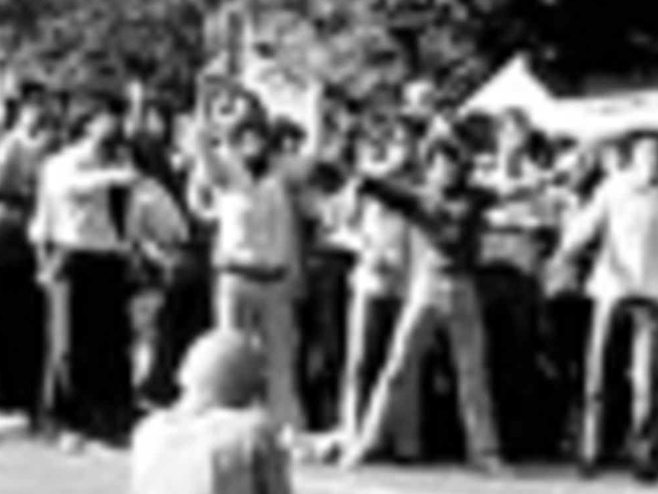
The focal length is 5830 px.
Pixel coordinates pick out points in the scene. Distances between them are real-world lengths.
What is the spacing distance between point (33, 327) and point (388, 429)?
2.84 meters

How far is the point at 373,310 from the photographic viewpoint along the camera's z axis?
31.7 metres

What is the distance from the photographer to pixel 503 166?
3362 centimetres

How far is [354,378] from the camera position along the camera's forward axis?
31.6 m

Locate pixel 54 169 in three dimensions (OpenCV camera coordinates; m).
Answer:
(-1.50, -0.42, 31.80)

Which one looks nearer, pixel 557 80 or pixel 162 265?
pixel 162 265

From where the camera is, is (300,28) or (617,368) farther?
(300,28)

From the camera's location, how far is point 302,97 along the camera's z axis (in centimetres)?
4825

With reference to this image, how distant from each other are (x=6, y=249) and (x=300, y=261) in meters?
2.01

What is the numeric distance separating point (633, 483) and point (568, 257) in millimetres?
2072

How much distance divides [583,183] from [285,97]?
17.5 m

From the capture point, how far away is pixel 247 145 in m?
31.2

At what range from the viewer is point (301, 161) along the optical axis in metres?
32.0

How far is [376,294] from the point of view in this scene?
31.7 metres

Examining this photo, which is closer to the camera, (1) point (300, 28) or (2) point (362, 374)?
(2) point (362, 374)

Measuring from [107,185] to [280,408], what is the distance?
153 cm

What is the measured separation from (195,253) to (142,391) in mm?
851

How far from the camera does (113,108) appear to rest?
31.8m

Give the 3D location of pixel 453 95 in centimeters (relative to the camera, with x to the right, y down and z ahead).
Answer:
(98, -119, 4593)

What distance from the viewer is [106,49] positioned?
54423 millimetres

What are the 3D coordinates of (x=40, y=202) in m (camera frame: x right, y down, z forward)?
(-1.60, -0.25, 32.31)
